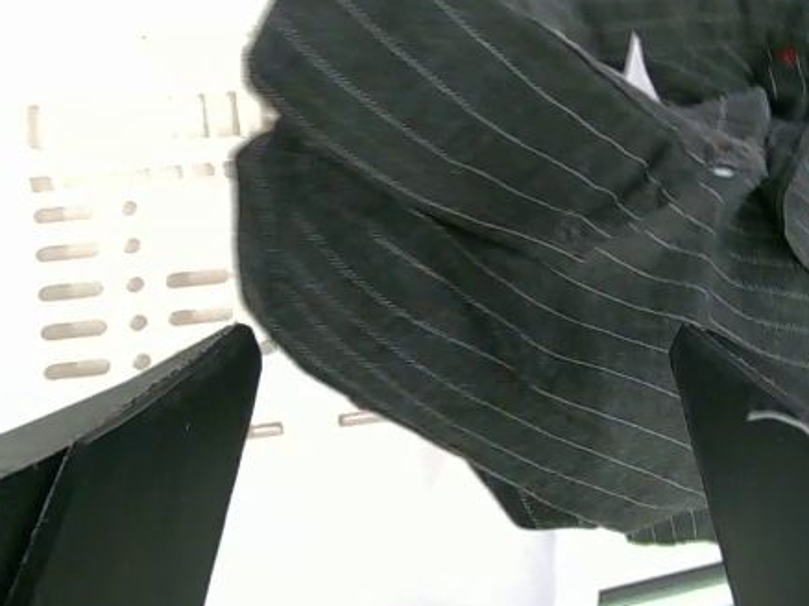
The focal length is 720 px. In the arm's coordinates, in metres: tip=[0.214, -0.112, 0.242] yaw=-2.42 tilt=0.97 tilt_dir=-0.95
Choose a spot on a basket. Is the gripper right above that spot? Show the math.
Basket: pixel (108, 250)
Going straight down, the gripper lands at: (408, 336)
Error right in the image ~ -0.145 m
Error up in the image ~ 0.038 m
Image right, in the arm's axes = (cos(yaw), sin(yaw)) = (cos(-2.42), sin(-2.42)) = (-0.751, -0.661)
Image up, in the arm's axes = (-sin(yaw), cos(yaw)) = (0.661, -0.751)
Move = error right * image right + error up * image up = -0.145 * (-0.751, -0.661) + 0.038 * (0.661, -0.751) = (0.134, 0.067) m
New position = tip + move = (0.214, -0.112) + (0.134, 0.067) = (0.348, -0.045) m
Length of the move = sqrt(0.134**2 + 0.067**2) = 0.150 m
Lined up (within 0.02 m)? 0.150 >= 0.02, so no
